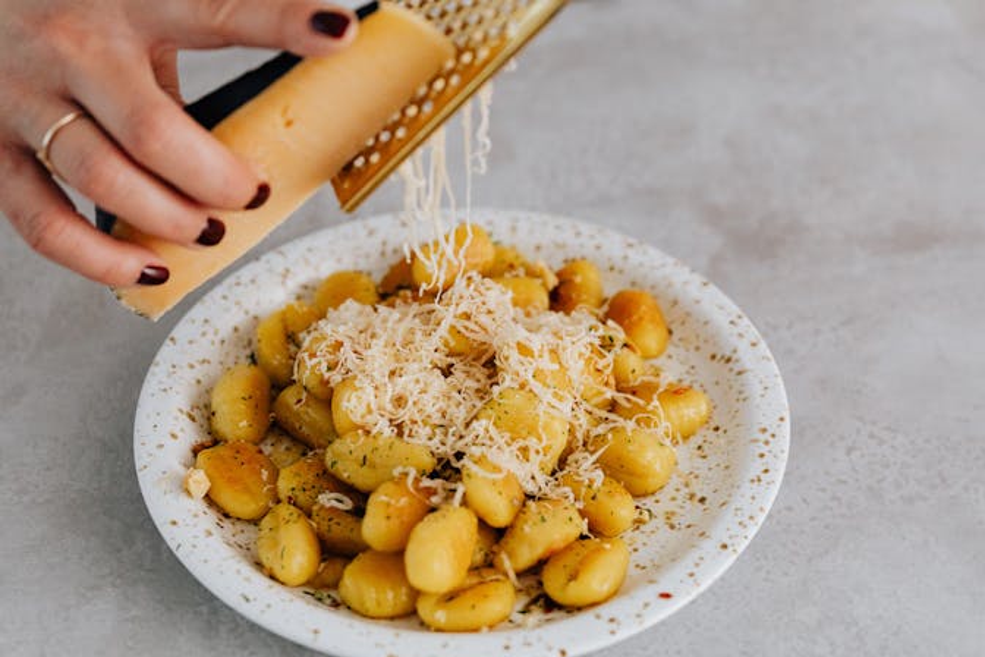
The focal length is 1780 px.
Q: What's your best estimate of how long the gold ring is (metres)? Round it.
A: 0.02
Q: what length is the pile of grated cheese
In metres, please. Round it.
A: 0.11
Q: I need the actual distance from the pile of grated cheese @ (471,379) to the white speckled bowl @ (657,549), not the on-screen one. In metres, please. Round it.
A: 0.09
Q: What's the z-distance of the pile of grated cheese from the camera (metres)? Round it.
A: 0.61
